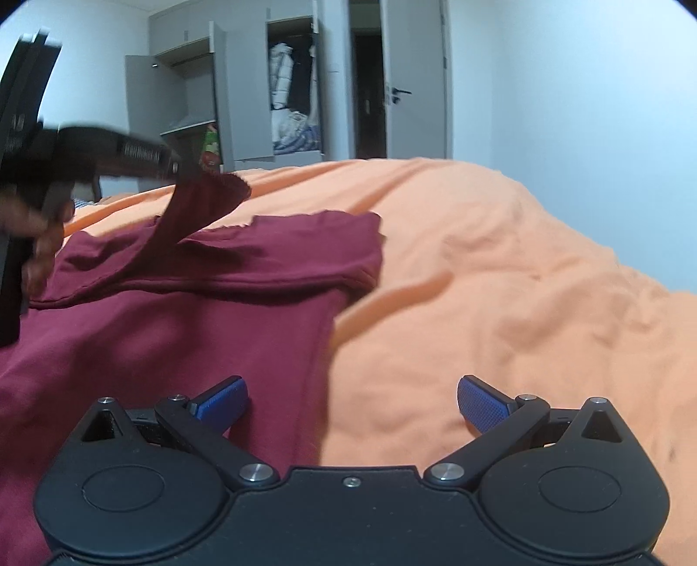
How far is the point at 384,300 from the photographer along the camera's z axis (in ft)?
0.783

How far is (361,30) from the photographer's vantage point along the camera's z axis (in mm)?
2317

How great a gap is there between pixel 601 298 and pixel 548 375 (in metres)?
0.110

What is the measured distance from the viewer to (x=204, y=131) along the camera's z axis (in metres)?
2.762

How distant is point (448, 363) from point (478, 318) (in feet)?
0.170

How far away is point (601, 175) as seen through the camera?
117.6 cm

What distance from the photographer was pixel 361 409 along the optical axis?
16.3 cm

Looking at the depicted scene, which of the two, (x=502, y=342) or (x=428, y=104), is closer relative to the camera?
(x=502, y=342)

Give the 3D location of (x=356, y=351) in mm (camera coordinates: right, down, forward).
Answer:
(1, 33, 204)

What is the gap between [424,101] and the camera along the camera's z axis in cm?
213.0

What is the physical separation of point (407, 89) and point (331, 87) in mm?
705

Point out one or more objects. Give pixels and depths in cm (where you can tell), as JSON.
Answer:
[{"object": "orange bed cover", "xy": [501, 283], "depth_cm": 25.6}, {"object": "dark red garment", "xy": [174, 314]}]

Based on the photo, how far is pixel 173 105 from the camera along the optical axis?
99.90 inches

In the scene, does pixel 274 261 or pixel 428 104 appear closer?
pixel 274 261

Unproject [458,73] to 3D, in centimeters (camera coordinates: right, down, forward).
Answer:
(88.3, -191.7, 218.8)

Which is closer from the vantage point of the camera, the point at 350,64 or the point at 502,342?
the point at 502,342

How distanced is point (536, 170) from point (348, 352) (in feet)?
7.236

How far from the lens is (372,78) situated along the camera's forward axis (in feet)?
8.959
